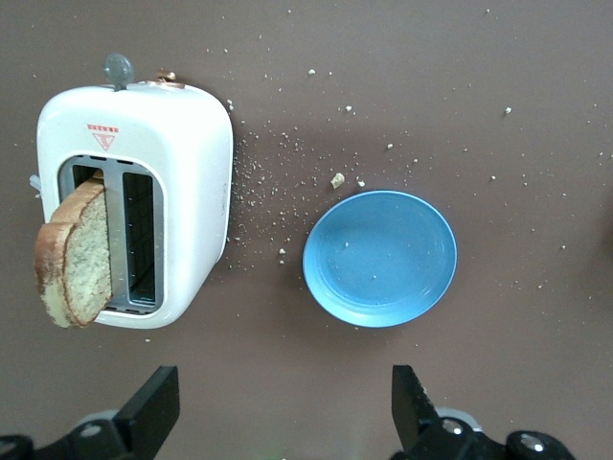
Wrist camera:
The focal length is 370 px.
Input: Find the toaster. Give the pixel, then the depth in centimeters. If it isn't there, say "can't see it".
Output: x=181, y=200, 31.3 cm
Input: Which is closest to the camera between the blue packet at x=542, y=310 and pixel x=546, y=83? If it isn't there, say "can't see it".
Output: can't see it
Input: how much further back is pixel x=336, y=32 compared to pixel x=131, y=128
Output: 11.5 cm.
